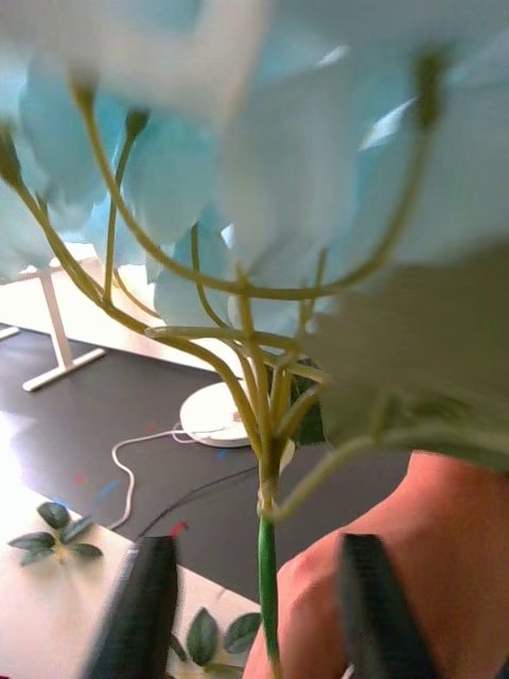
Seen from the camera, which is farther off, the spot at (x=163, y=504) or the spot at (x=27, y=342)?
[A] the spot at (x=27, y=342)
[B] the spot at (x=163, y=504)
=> A
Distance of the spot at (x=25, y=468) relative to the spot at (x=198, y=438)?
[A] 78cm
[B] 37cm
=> A
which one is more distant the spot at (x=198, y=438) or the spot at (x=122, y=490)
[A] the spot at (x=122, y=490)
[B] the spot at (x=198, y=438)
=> B
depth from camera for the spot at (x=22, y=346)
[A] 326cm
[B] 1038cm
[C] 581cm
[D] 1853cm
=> A
